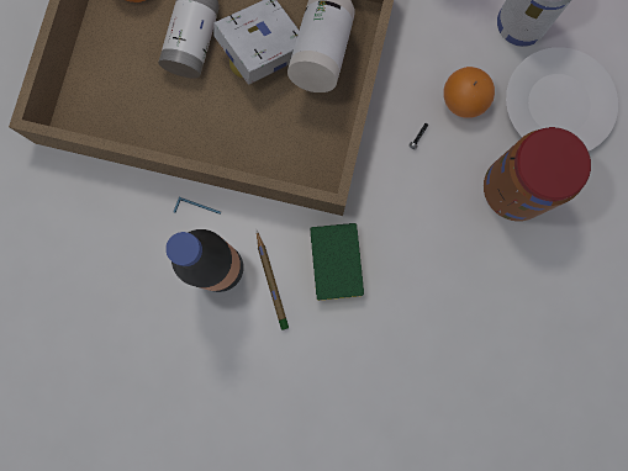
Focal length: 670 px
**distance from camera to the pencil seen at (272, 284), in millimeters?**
829

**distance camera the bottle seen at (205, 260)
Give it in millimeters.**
655

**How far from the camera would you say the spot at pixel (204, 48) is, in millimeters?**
837

